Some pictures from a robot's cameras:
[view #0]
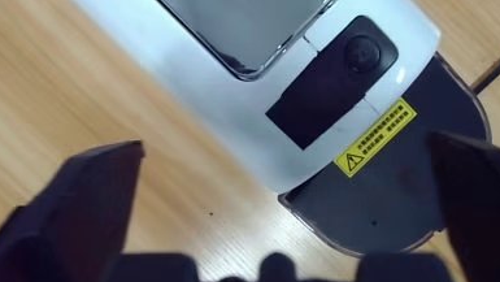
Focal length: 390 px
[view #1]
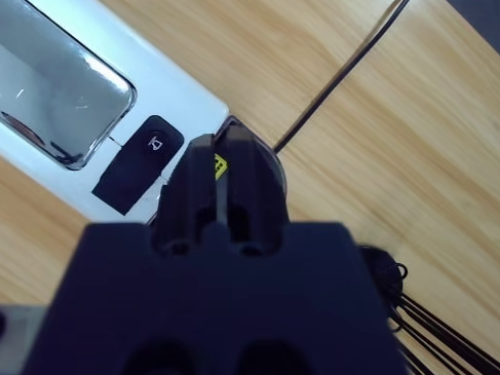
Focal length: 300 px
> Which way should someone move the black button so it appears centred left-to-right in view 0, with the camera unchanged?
left
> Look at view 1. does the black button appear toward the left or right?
left
